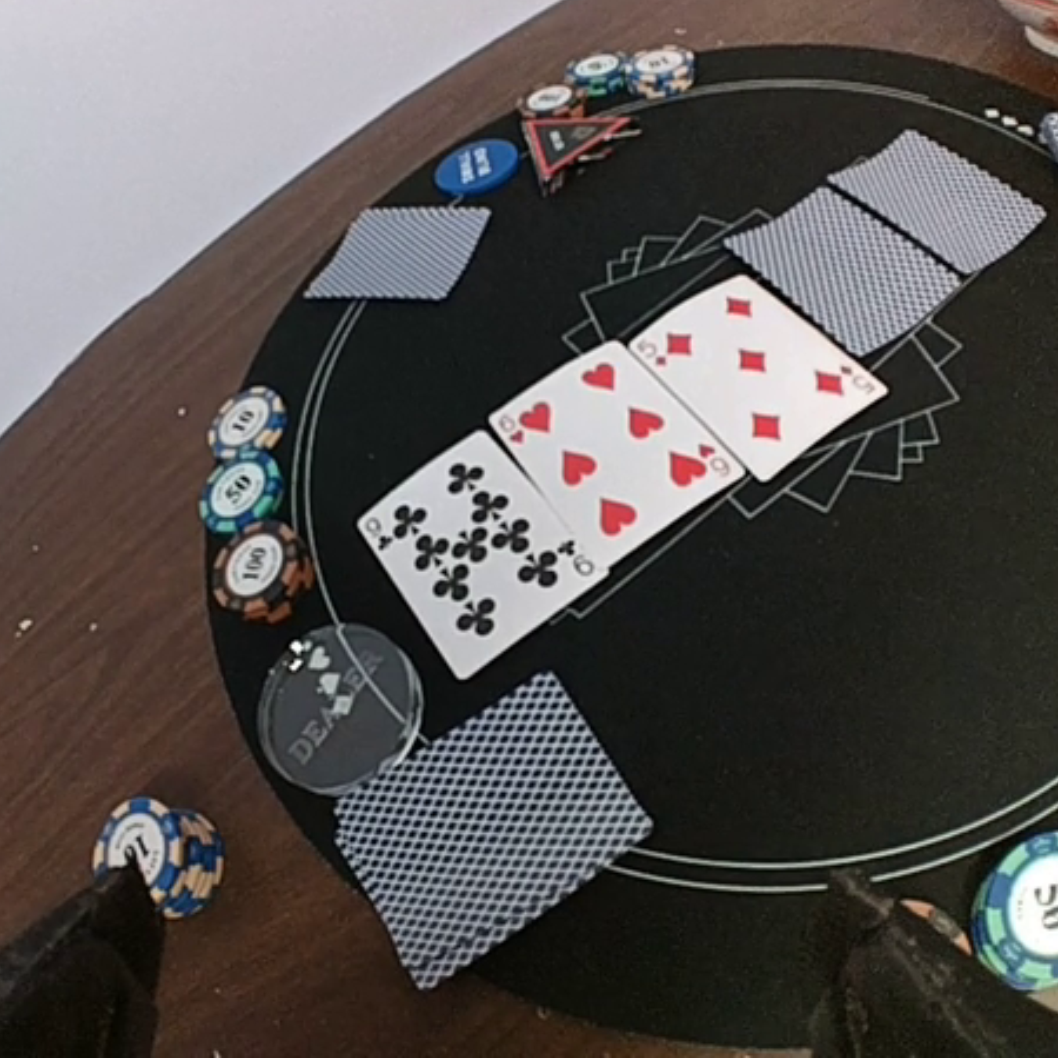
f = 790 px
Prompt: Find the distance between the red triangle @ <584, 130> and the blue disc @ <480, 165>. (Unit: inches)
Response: 2.4 in

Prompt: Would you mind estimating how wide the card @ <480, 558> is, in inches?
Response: 2.4 in

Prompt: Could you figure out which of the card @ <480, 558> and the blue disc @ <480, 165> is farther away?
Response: the blue disc

